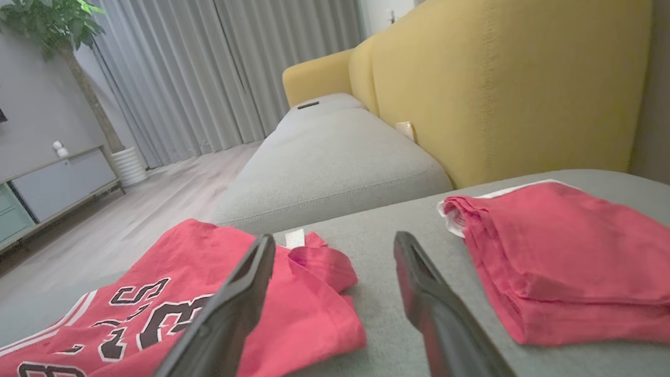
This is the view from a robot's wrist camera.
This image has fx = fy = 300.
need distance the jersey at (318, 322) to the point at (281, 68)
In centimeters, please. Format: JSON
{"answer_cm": 371.6}
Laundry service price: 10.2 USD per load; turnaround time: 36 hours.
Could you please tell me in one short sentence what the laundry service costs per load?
The laundry service costs 10.2 USD per load.
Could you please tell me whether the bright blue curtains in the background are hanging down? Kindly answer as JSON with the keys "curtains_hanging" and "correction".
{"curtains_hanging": true, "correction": "The curtains are grey, not bright blue."}
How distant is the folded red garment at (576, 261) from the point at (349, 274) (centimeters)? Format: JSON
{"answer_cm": 15.9}
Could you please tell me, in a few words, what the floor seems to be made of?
Wood or wood-look planks
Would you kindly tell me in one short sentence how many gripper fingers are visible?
There are two gripper fingers visible.
